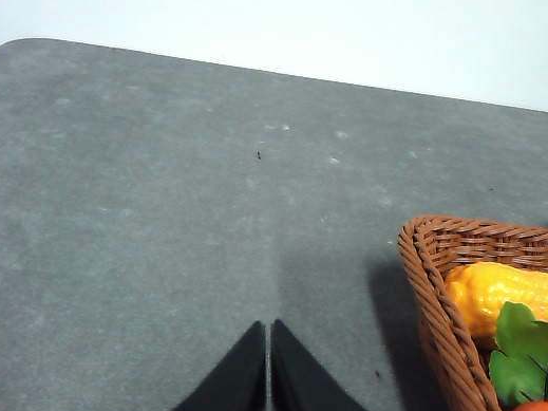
What's the distance from my viewpoint to pixel (11,193)?
363mm
What's the distance from my viewpoint to pixel (91,356)?
252mm
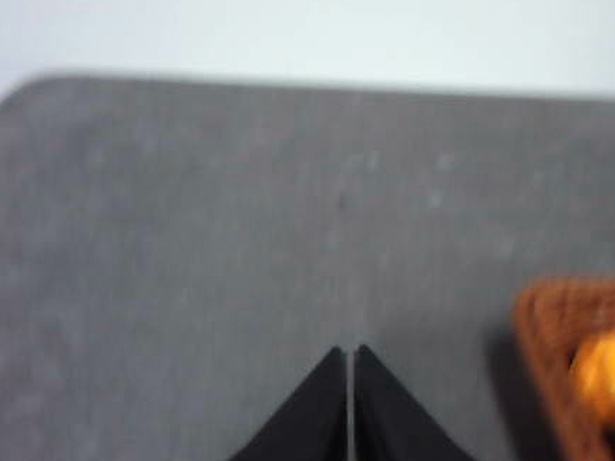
What's the distance from my viewpoint to pixel (54,93)?
713mm
What's the distance from my viewpoint to pixel (590,74)?
750mm
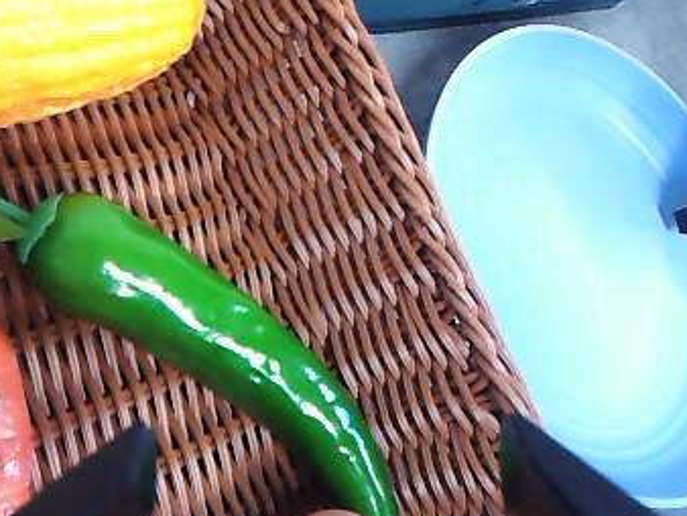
What's the distance from my viewpoint to pixel (667,254)?
438mm
What's the distance from my viewpoint to pixel (289,261)?
296mm
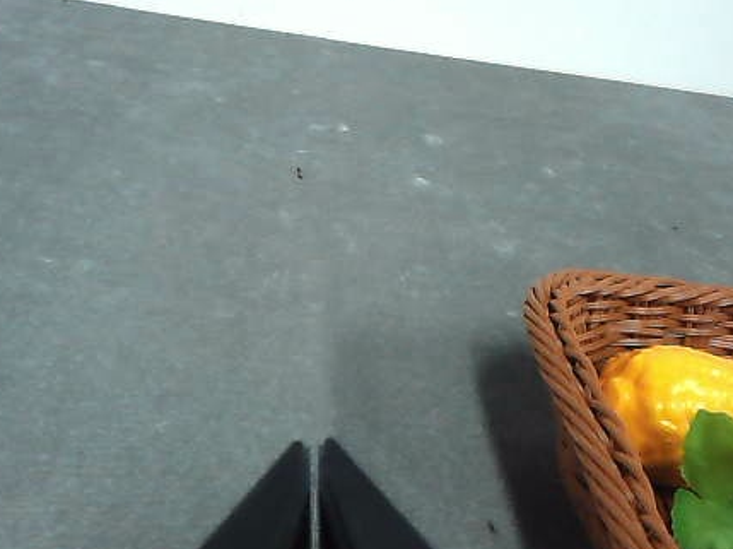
What's the distance from my viewpoint to pixel (306,392)?
316mm
What's the distance from my viewpoint to pixel (561,108)?
670mm
